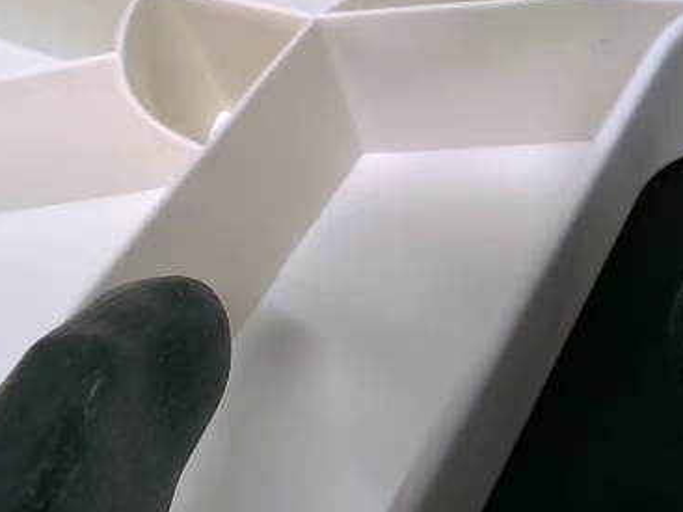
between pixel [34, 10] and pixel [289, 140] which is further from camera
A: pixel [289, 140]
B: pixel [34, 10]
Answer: B
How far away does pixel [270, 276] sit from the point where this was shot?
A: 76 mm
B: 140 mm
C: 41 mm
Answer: B
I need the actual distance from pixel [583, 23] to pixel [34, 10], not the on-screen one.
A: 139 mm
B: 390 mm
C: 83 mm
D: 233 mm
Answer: A
